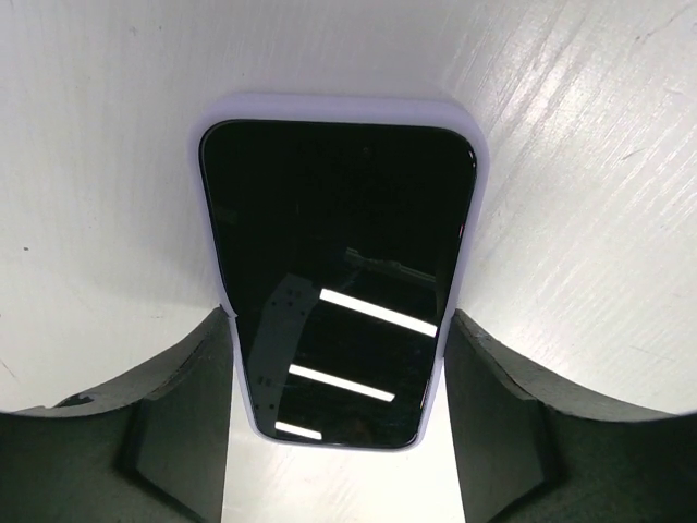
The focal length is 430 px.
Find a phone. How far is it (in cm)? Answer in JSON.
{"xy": [338, 240], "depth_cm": 11.8}
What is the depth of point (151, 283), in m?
0.15
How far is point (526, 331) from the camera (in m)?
0.15
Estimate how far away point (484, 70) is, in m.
0.10
